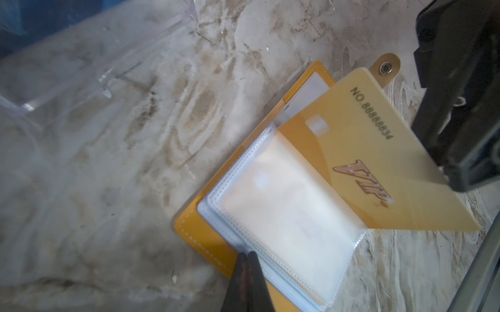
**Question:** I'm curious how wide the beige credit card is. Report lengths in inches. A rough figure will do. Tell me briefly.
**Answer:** Looks like 2 inches.

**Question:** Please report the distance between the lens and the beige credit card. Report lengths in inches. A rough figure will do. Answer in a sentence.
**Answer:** I'd say 3 inches.

